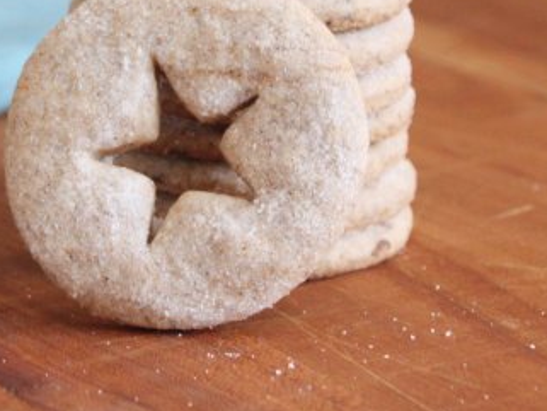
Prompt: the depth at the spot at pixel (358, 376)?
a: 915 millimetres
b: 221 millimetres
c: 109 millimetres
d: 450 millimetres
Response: d

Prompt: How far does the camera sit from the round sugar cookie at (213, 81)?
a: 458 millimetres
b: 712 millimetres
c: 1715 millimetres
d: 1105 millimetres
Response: a

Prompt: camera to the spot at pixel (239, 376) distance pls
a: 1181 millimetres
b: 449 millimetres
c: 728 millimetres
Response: b

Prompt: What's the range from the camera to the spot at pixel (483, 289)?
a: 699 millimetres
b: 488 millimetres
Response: b

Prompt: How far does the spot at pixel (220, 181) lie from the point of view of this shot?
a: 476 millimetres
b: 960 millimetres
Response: a

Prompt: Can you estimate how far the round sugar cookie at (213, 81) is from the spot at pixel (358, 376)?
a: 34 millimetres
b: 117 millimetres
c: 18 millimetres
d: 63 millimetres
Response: d

